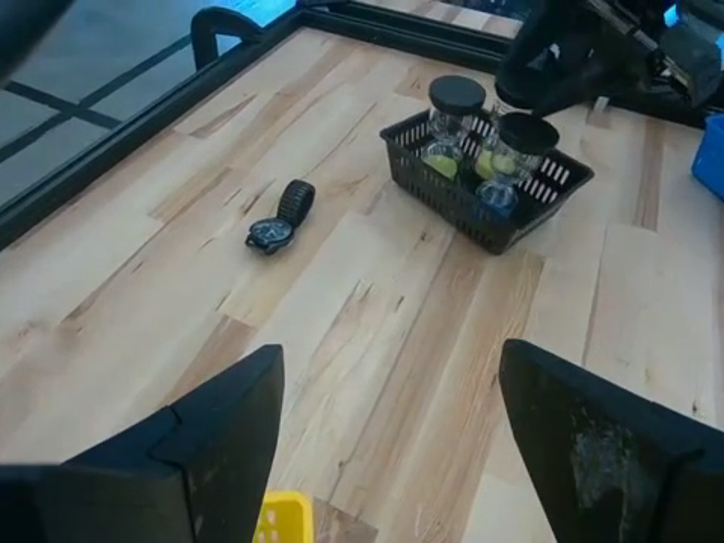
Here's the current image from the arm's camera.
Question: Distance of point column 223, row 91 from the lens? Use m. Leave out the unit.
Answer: 0.567

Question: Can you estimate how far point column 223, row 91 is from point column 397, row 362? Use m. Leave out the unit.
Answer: 0.400

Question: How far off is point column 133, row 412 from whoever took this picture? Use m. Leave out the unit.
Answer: 0.307

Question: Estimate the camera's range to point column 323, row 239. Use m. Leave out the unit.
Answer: 0.420

